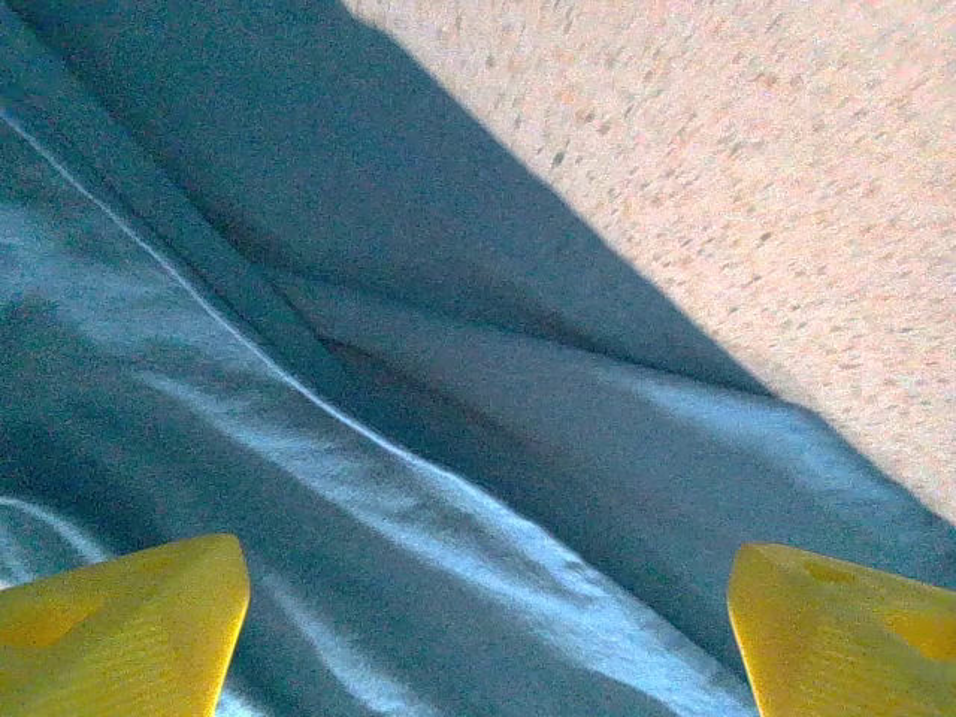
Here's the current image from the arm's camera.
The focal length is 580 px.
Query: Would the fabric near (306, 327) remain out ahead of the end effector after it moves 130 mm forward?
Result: No.
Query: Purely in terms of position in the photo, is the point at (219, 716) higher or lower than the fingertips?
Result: Lower.
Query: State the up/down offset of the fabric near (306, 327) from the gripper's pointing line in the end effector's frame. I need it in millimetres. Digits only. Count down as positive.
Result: -2
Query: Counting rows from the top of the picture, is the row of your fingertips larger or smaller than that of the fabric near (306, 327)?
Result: Larger.
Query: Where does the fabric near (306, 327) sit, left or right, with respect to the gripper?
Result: left
